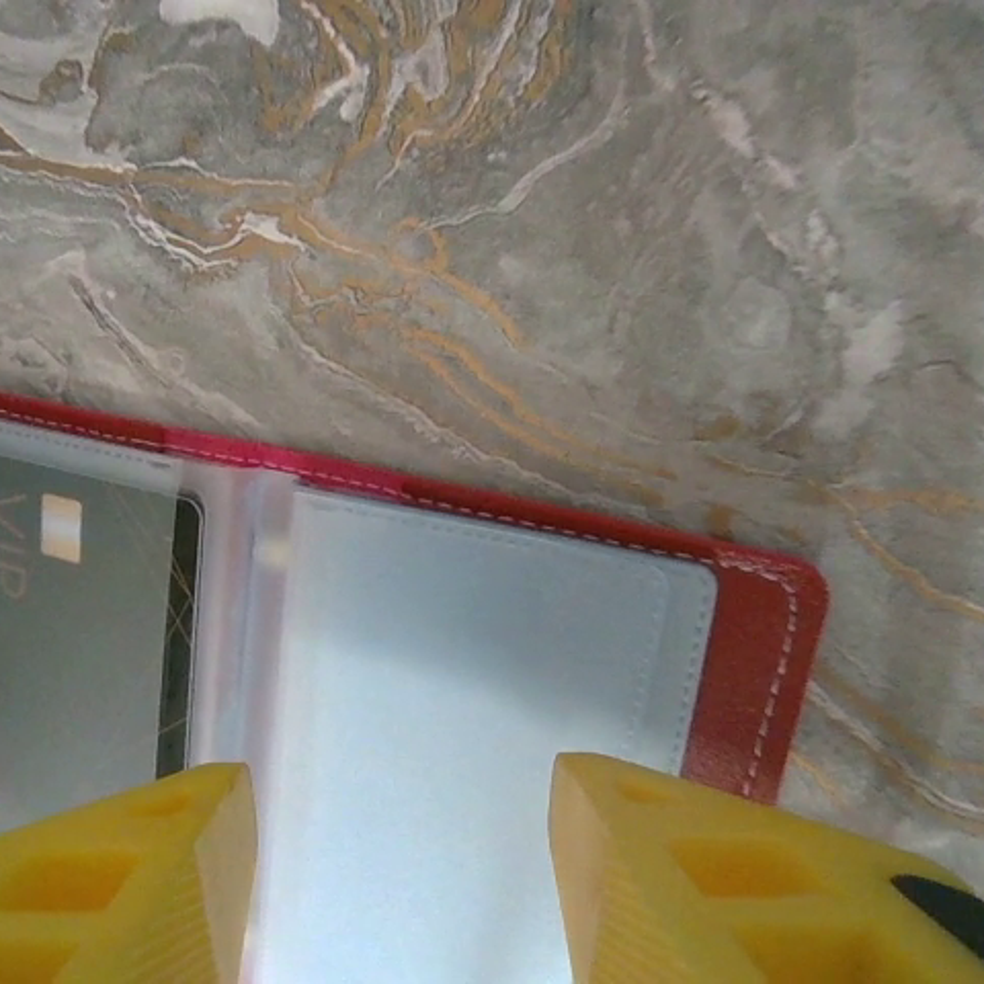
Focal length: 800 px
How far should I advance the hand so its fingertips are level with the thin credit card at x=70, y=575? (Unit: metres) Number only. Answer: 0.058
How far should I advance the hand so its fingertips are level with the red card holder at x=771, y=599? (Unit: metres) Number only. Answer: 0.020
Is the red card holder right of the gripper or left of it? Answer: right
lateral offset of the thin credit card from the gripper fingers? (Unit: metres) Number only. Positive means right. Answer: -0.061
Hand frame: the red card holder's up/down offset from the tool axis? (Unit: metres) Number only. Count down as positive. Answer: -0.014
